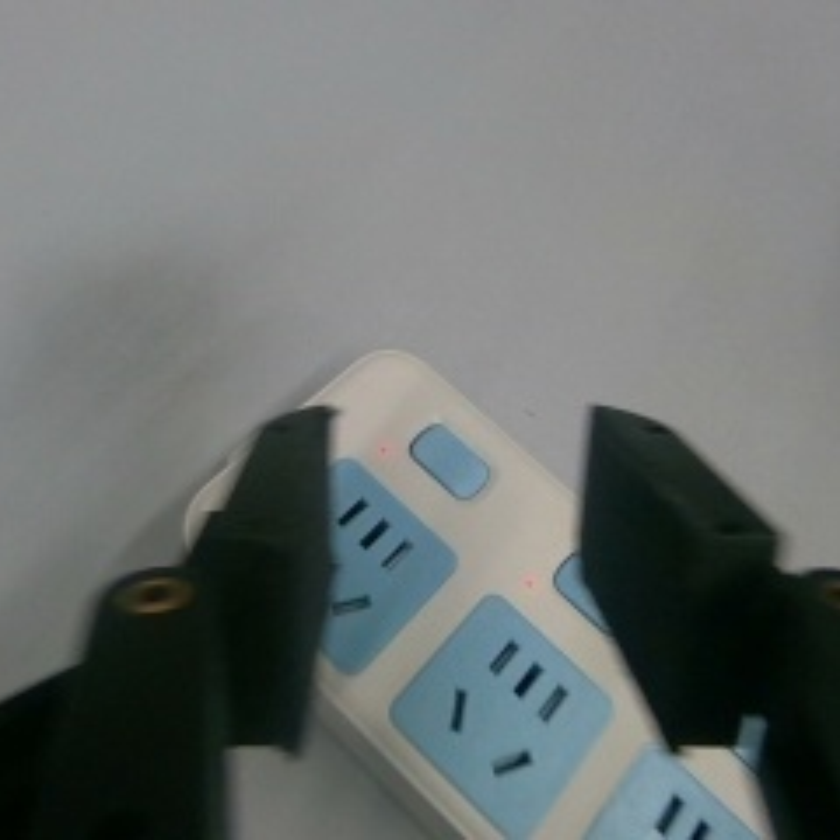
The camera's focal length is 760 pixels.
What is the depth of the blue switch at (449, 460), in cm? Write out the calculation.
Actual size ≈ 1.8 cm
Endpoints: (421, 432), (478, 489)
Size in the image = √((478 − 421)² + (489 − 432)²) = 81 px
Distance from the camera = focal length × actual size / size in the image = 760 × 1.8 / 81 = 16.9 cm
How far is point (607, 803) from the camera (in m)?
0.143
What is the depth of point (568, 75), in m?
0.289
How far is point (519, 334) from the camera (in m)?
0.228
